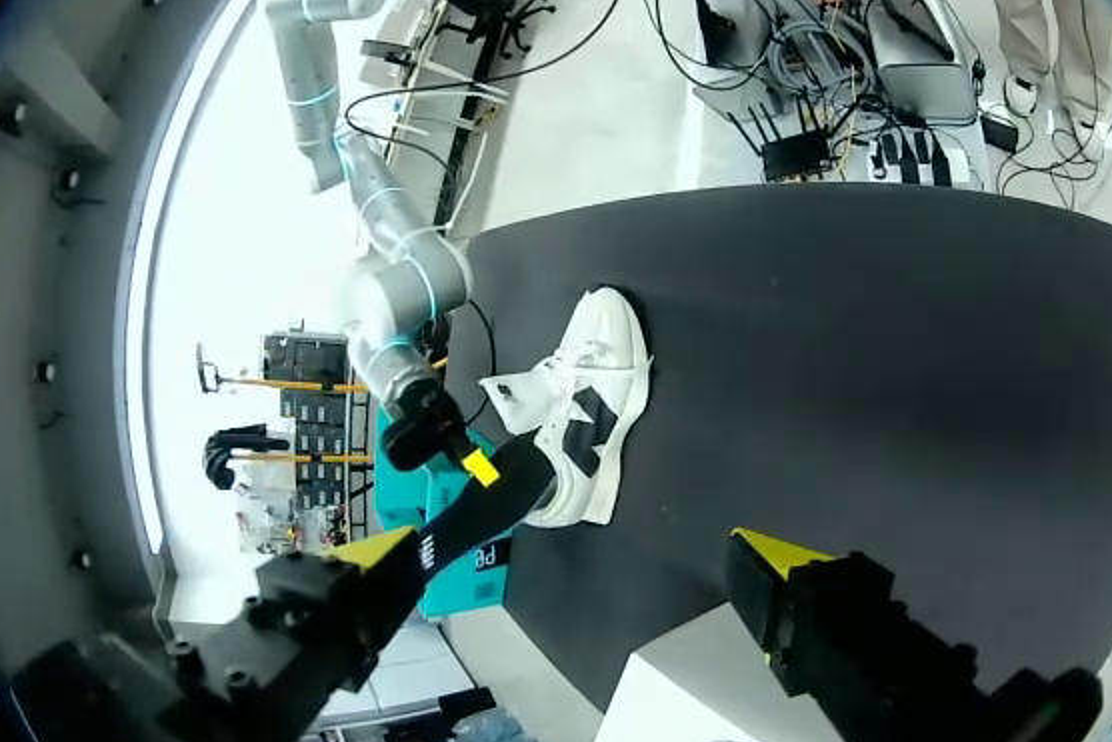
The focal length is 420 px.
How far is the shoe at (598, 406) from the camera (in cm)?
45.6
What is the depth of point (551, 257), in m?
0.632
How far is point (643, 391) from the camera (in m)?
0.454
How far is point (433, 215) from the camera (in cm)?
317.7
